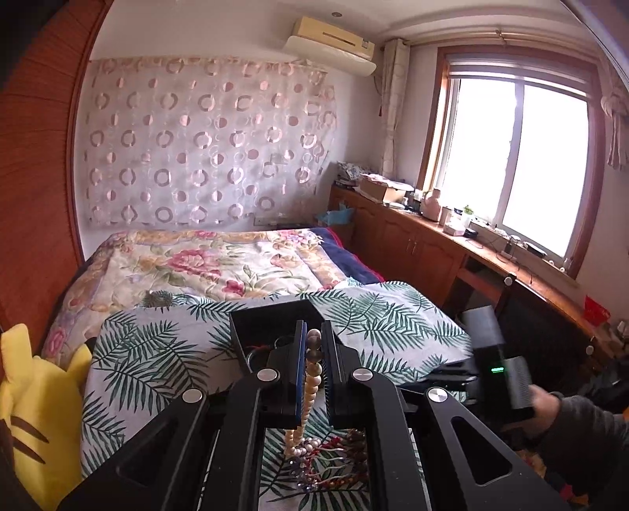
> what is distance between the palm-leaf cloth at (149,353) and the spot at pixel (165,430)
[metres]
About 0.314 metres
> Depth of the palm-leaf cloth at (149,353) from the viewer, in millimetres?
About 278 millimetres
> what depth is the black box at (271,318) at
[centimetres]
About 35.2 centimetres
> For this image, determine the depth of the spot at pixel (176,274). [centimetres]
About 92.8 centimetres
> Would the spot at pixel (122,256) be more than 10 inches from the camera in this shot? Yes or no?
Yes
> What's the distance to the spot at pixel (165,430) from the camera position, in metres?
About 0.048 metres
